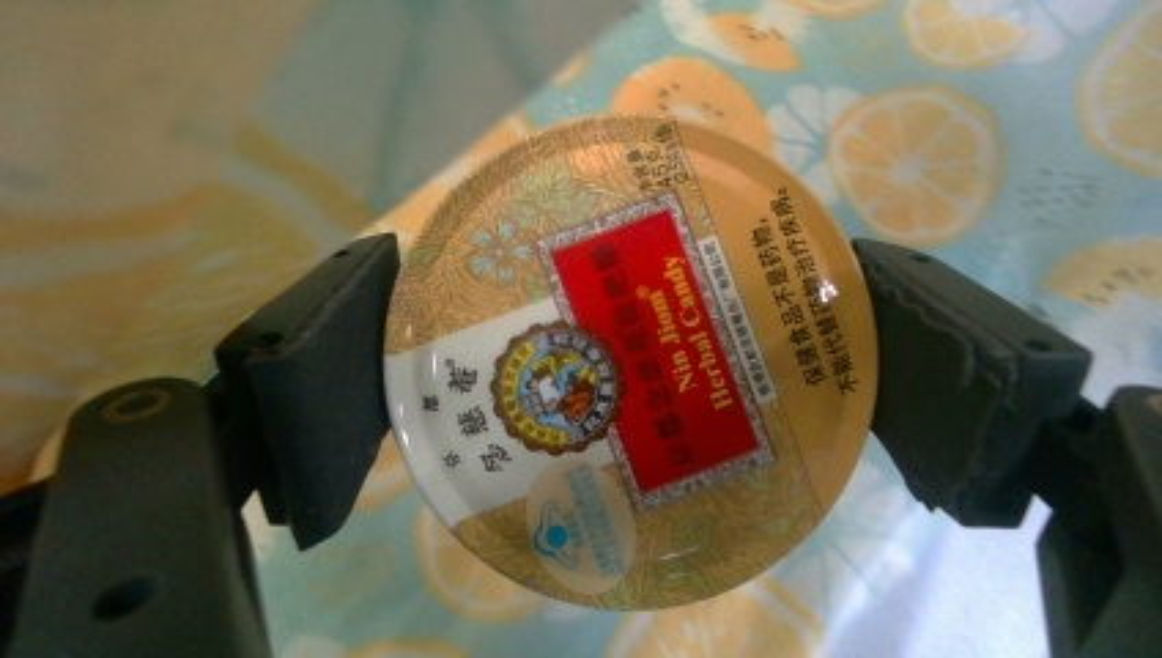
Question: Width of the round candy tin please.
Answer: Approximately 0.065 metres.

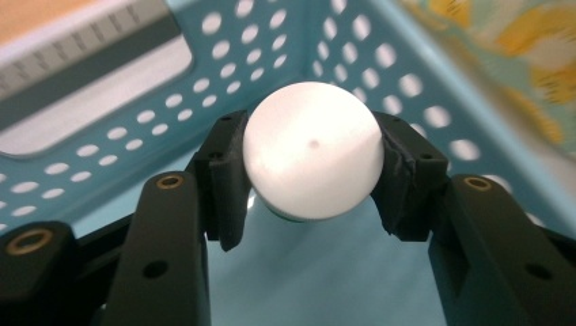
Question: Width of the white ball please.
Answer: Approximately 0.040 metres.

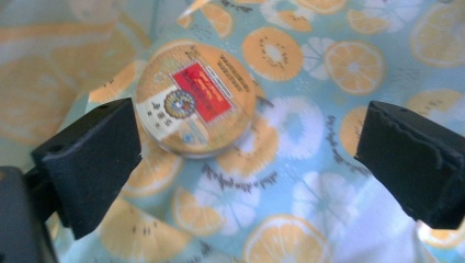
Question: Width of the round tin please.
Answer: Approximately 0.069 metres.

